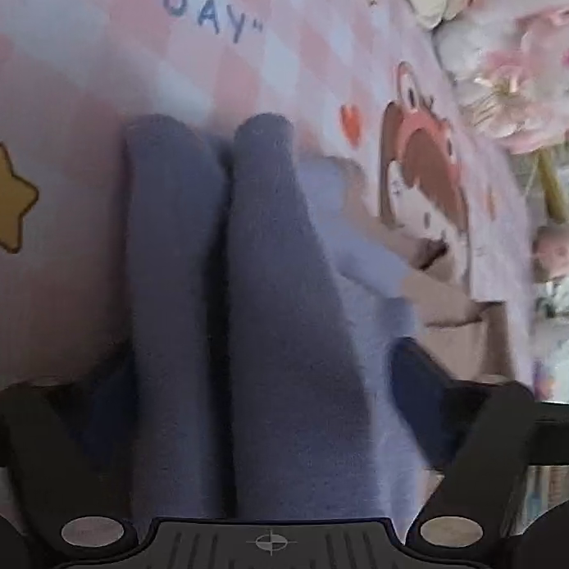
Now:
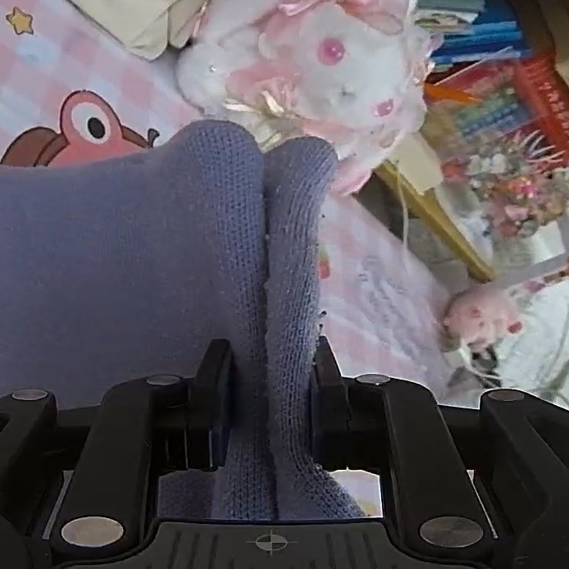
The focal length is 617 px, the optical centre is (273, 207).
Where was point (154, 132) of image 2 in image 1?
[432, 98]
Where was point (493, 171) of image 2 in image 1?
out of view
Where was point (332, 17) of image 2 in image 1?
out of view
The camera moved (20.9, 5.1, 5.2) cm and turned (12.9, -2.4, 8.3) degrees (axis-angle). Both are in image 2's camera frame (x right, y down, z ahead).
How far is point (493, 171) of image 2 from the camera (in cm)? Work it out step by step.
Same point in image 1: out of view, so can't triangulate
Depth by eye ≈ 66.4 cm
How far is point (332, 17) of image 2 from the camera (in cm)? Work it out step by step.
Same point in image 1: out of view, so can't triangulate
Depth by eye ≈ 39.4 cm
